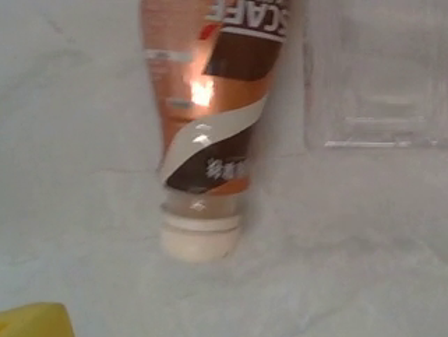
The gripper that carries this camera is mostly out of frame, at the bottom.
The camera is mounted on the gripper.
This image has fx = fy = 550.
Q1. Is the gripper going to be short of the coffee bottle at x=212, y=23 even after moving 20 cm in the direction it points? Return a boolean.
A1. false

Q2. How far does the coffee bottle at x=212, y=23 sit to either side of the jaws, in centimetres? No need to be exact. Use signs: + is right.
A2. -3

